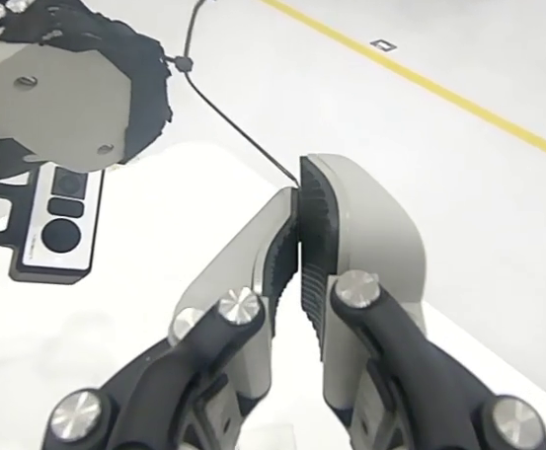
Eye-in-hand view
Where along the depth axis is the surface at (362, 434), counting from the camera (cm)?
8.9 cm

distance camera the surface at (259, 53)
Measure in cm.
219.3 cm

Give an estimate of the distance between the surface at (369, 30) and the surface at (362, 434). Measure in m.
2.796 m

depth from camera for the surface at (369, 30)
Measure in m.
2.531 m

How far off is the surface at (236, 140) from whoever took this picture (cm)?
172.0 cm

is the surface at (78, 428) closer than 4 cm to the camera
No

